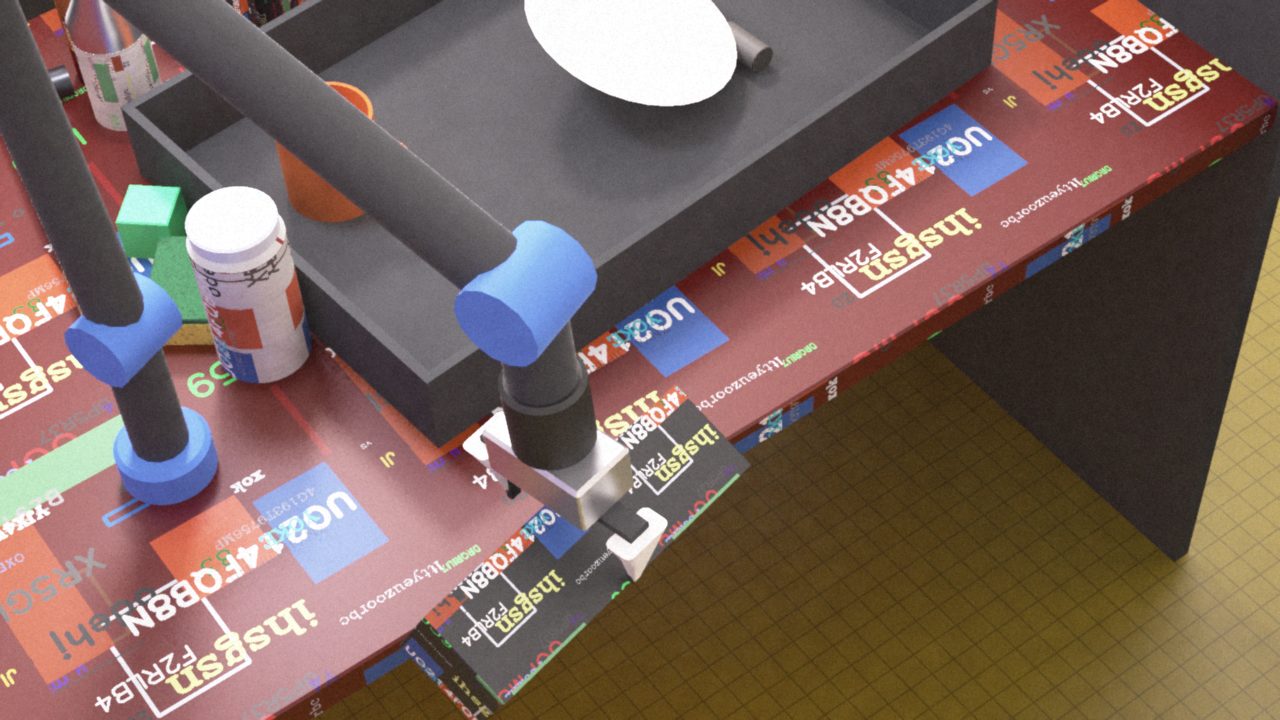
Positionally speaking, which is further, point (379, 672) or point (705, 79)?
point (705, 79)

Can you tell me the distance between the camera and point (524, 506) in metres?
1.577

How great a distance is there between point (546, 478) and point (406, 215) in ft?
0.621

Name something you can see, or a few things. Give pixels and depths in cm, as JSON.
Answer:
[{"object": "cylinder", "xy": [750, 49], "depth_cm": 184.7}, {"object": "block", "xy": [150, 218], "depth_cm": 172.3}]

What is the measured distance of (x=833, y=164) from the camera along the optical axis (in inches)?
69.84

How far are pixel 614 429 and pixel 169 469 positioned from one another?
0.324 metres

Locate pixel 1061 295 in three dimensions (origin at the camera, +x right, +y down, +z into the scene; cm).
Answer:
(43.1, -6.6, 223.6)

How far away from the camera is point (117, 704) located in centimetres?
148.3

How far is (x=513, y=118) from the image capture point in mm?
1837

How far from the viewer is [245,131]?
6.037ft

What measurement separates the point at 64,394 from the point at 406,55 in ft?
1.438

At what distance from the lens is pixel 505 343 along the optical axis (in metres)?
1.169

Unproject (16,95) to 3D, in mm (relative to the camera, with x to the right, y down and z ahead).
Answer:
(-376, -160, 1321)

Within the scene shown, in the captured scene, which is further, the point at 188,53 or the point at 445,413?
the point at 445,413

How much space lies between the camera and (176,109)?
1.792 meters

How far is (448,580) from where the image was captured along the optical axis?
1.538 metres

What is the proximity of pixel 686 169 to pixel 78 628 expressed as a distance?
610 mm

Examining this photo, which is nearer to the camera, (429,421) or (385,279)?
(429,421)
